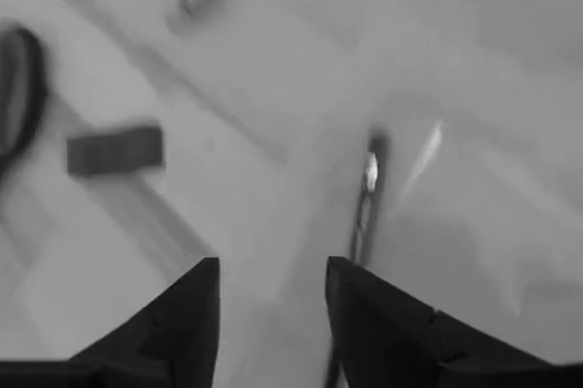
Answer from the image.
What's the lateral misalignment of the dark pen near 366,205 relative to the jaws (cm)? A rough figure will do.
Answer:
4 cm right
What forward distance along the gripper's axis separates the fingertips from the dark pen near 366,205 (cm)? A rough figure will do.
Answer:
approx. 5 cm
